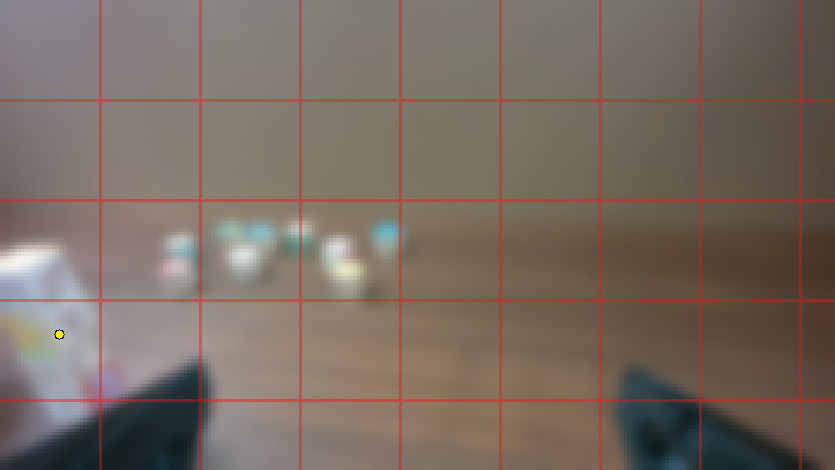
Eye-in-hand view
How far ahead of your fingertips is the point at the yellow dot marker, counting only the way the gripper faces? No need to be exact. 14 centimetres
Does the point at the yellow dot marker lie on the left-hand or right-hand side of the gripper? left
